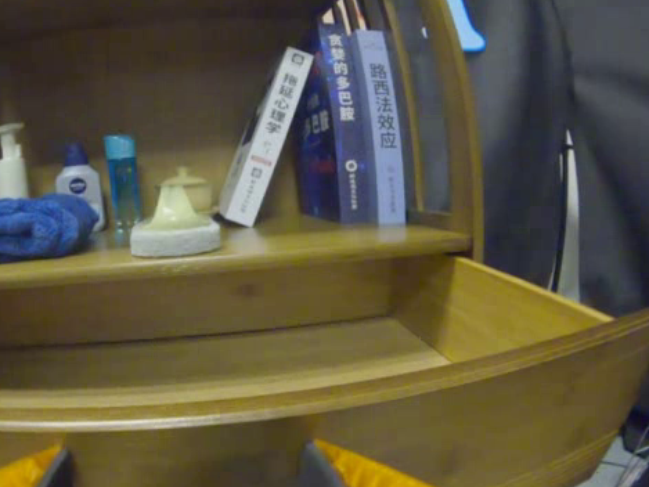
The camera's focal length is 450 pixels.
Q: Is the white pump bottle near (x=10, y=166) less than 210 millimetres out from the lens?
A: nope
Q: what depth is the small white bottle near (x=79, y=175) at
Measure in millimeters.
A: 532
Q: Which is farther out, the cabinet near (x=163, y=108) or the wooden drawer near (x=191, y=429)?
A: cabinet
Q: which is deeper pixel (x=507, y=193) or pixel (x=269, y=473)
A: pixel (x=507, y=193)
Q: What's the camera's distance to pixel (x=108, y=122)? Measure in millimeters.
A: 600
